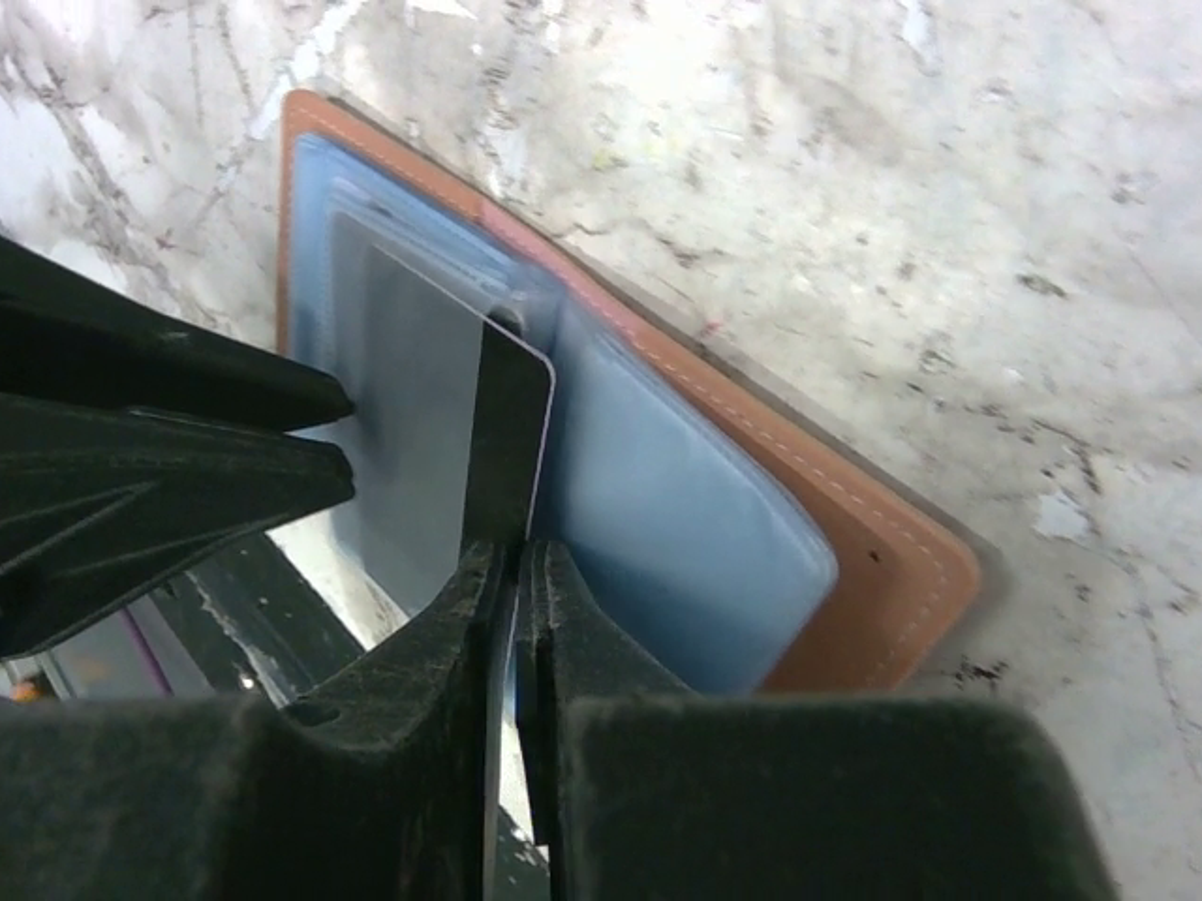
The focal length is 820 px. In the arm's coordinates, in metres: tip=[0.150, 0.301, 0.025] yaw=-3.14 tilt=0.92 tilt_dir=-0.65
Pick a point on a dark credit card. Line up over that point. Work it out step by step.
Dark credit card: at (511, 432)
Spot straight below the gripper: (573, 532)
Offset right in the image ≈ -0.007 m
Offset up in the image ≈ 0.021 m
Image right, in the arm's axes = (cos(yaw), sin(yaw)) = (cos(-3.14), sin(-3.14)) = (-1.000, -0.002)
Image up, in the arm's axes = (-sin(yaw), cos(yaw)) = (0.002, -1.000)
Move = offset right * image right + offset up * image up = -0.007 * (-1.000, -0.002) + 0.021 * (0.002, -1.000) = (0.007, -0.021) m
New position = tip + move = (0.150, 0.301) + (0.007, -0.021) = (0.157, 0.280) m
Distance to move = sqrt(0.007^2 + (-0.021)^2) = 0.022 m
Lined up before moving (within 0.02 m)? 0.022 >= 0.02, so no
